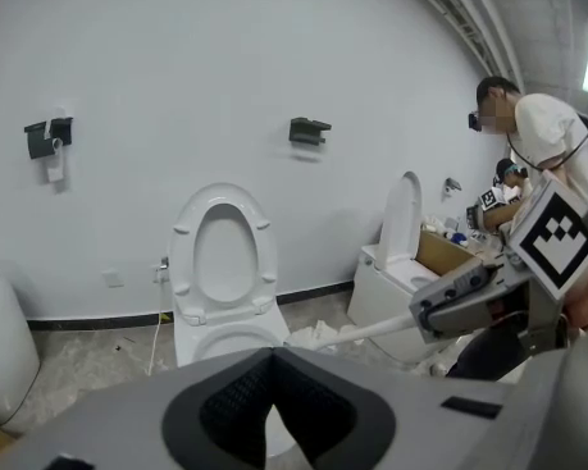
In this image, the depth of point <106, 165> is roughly 53.8 centimetres.
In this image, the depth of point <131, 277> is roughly 73.1 centimetres.
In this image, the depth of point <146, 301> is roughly 80.9 centimetres.
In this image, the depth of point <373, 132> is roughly 107.1 centimetres.
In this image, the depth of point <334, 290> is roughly 144.3 centimetres.
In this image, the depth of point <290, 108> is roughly 81.3 centimetres.
